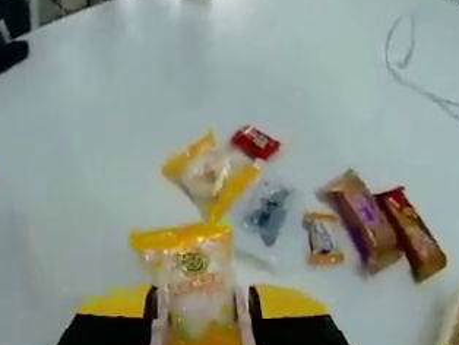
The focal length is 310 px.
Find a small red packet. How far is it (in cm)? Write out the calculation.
Pixel: (259, 145)
Edge pixels: (236, 132), (272, 154)
Size in the image = √((272 − 236)² + (154 − 132)²) = 42 px
Physical size ≈ 3.8 cm
Distance from the camera = focal length × physical size ÷ size in the image = 310 × 3.8 ÷ 42 = 28.0 cm
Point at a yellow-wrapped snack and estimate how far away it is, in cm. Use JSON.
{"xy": [187, 256], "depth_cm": 13.8}
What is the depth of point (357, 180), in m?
0.232
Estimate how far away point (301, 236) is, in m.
0.216
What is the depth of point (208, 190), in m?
0.230
